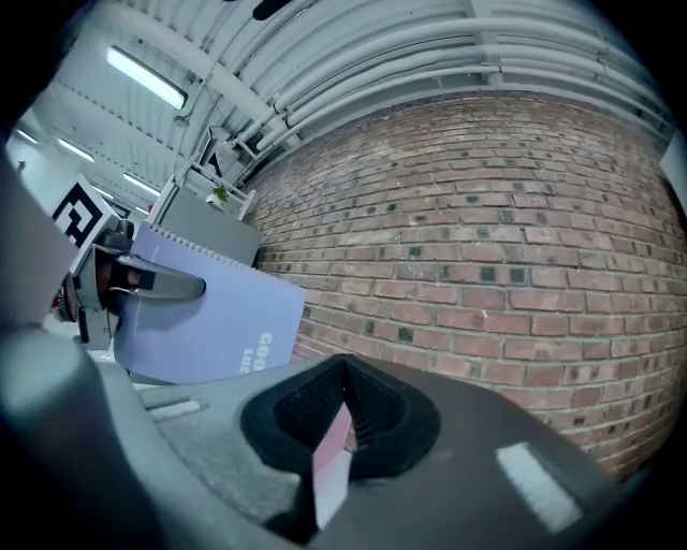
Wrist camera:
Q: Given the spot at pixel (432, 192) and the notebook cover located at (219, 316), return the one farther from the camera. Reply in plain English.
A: Of the spot at pixel (432, 192) and the notebook cover located at (219, 316), the one with the larger depth is the spot at pixel (432, 192).
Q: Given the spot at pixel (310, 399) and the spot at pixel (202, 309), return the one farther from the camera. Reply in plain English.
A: Of the spot at pixel (310, 399) and the spot at pixel (202, 309), the one with the larger depth is the spot at pixel (202, 309).
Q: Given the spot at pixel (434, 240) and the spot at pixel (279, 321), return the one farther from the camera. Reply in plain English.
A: Of the spot at pixel (434, 240) and the spot at pixel (279, 321), the one with the larger depth is the spot at pixel (434, 240).
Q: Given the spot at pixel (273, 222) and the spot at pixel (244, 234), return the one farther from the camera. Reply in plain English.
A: Of the spot at pixel (273, 222) and the spot at pixel (244, 234), the one with the larger depth is the spot at pixel (273, 222).
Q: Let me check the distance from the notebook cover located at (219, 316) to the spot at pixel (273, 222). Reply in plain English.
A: As the crow flies, the notebook cover located at (219, 316) to the spot at pixel (273, 222) is 0.926 metres.
